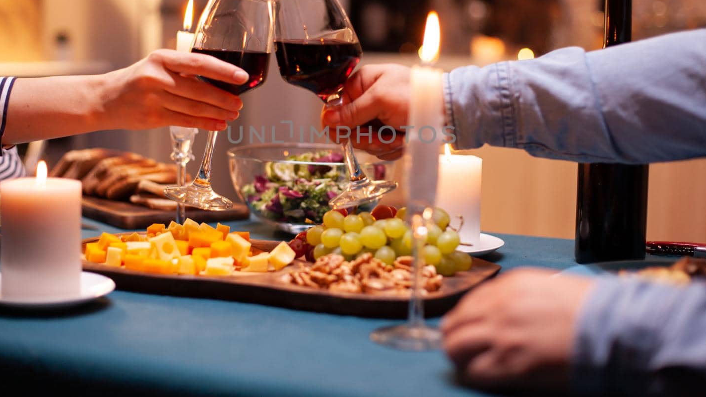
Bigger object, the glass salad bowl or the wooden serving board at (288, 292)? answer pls The wooden serving board.
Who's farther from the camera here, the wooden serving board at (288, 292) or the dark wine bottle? The dark wine bottle.
